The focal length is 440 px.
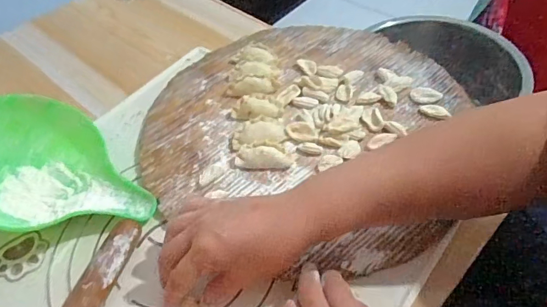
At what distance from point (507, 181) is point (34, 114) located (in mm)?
436

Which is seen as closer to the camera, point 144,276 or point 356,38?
point 144,276

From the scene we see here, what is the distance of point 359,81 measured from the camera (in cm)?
53.0

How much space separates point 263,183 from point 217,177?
48 millimetres

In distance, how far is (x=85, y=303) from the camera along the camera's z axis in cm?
35.7

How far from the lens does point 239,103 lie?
495 mm

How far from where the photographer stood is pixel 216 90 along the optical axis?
0.534 metres

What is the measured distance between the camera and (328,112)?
1.592 ft

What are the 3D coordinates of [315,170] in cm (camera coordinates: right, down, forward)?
(4.3, 1.7, 44.8)

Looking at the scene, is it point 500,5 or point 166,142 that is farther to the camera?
point 500,5

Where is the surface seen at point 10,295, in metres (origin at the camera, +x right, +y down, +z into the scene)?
(-0.235, 0.127, 0.395)

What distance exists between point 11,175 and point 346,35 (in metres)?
0.429

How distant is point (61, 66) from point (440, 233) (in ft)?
1.697

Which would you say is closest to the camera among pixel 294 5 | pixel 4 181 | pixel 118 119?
pixel 4 181

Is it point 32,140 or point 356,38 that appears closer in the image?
point 32,140

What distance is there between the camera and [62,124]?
1.499 feet

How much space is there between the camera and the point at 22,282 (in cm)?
40.3

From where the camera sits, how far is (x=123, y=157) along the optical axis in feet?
1.622

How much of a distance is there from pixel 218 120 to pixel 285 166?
10.5cm

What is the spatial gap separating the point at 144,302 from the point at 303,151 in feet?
0.692

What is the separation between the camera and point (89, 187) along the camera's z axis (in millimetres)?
450

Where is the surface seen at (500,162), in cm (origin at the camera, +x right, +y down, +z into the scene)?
(17.4, 0.7, 33.9)

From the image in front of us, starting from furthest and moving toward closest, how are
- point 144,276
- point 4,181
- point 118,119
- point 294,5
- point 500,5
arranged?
point 294,5 > point 500,5 > point 118,119 > point 4,181 > point 144,276
